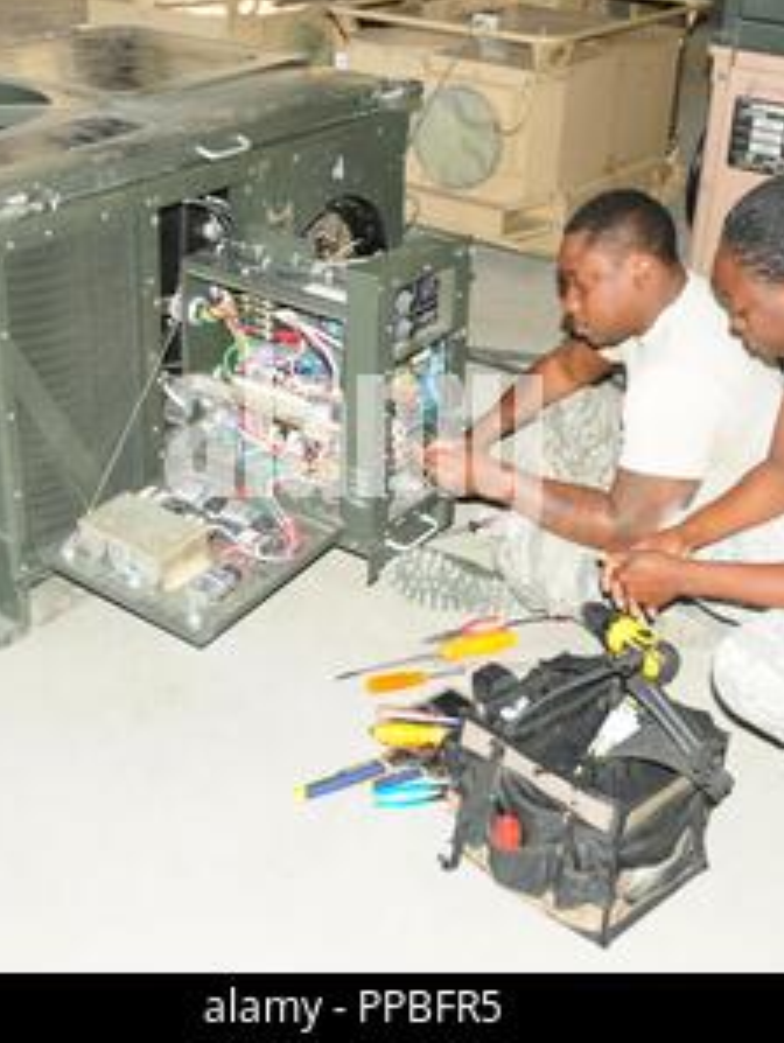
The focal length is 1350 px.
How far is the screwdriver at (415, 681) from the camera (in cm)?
282.4
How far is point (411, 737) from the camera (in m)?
2.557
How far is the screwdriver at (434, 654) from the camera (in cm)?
293.8
